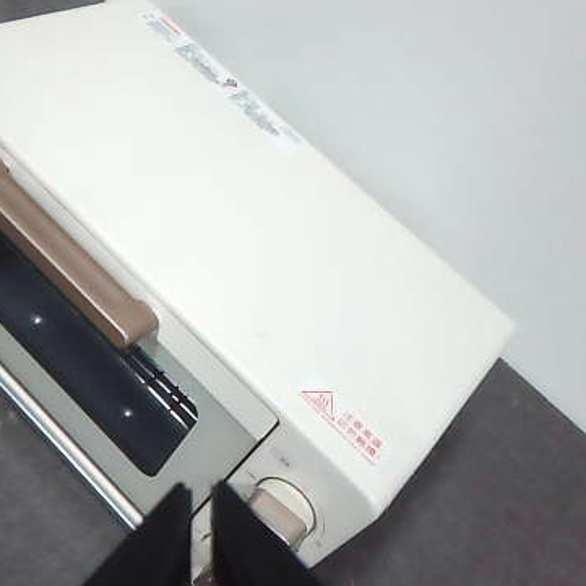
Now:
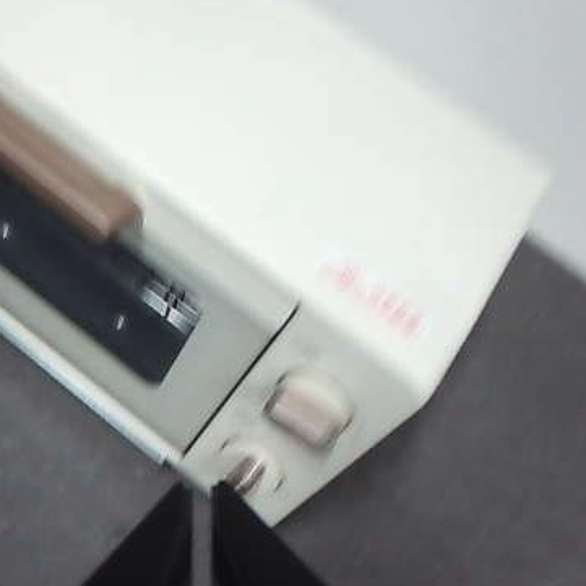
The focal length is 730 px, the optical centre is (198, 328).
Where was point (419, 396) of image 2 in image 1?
[370, 515]
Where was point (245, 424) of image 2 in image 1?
hidden
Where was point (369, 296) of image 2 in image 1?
[340, 420]
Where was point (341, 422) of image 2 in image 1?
[306, 528]
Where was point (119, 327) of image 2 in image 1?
[125, 419]
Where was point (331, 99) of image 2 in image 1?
[328, 246]
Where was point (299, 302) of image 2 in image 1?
[280, 418]
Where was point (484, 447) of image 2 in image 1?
[452, 565]
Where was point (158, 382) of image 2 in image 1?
[154, 472]
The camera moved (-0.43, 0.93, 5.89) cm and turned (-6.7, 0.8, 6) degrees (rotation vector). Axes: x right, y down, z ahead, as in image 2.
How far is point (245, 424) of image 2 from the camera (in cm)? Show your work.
Match in image 1: hidden, so can't triangulate
Estimated depth ≈ 36.9 cm
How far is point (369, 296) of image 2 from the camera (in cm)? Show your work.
Match in image 1: (340, 420)
Lens distortion: small
Without the rotation = (340, 420) rotated by (6.7, -0.8, -6) degrees = (333, 320)
Disparity in x = 333 − 369 = -36 px
Pixels from centre = 333 − 198 = 135 px
Depth = (focal length × move right − pixels from centre × move ahead) ÷ disparity = (730 × (-0.43) − 135 × 5.89) ÷ (-36) = (-313.9 − 795.15) ÷ (-36) = -1109.05 ÷ (-36) = 30.8 cm
